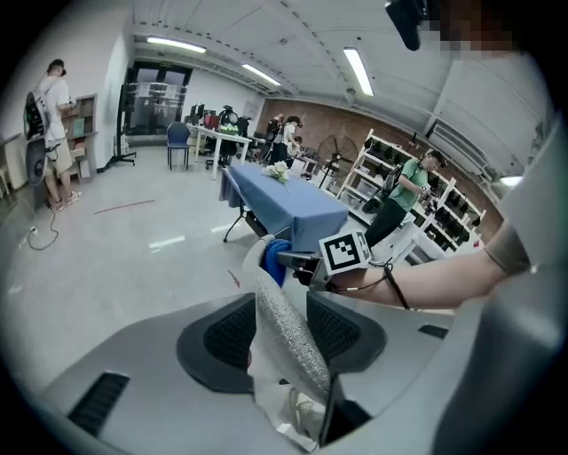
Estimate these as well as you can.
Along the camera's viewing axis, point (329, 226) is 73.6 cm out.
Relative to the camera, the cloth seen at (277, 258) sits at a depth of 32.4 cm.
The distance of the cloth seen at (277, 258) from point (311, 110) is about 504.1 cm.
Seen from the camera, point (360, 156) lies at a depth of 250.0 cm.
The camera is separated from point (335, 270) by 21.7 cm.
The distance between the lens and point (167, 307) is 56.1 cm.
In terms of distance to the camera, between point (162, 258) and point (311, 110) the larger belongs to point (311, 110).
